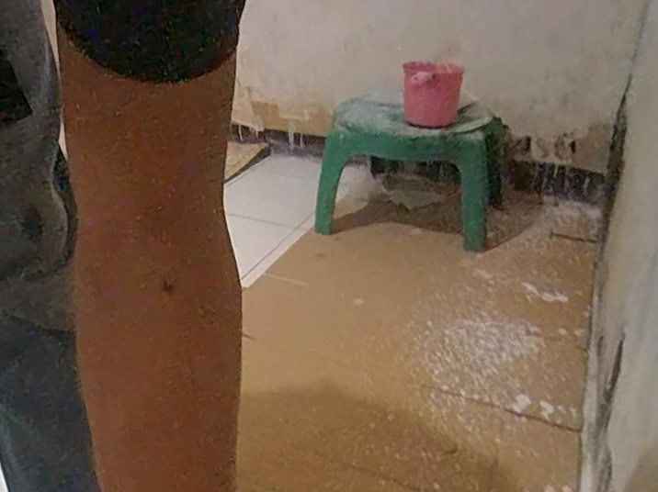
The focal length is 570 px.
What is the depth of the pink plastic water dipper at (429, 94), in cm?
121.1
